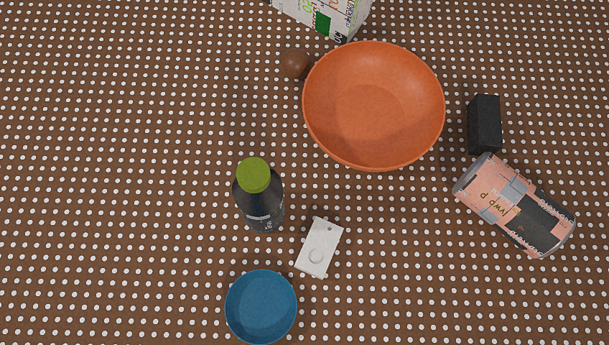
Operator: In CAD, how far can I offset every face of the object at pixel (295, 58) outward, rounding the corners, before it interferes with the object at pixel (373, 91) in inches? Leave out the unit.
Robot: 0.5
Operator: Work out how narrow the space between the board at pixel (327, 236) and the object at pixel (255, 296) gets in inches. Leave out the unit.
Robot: 0.7
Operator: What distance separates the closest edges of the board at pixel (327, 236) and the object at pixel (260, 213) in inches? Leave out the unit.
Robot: 1.4
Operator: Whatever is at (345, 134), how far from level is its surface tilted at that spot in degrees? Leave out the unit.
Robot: 0
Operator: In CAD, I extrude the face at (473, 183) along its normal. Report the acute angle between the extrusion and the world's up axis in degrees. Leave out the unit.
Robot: 41
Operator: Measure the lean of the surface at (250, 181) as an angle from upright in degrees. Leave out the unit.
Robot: 90
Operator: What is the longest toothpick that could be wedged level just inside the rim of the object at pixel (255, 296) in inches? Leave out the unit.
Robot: 3.1
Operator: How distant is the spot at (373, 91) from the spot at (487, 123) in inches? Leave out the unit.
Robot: 5.9
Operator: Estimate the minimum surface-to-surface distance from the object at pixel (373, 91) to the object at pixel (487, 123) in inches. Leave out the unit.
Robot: 1.7
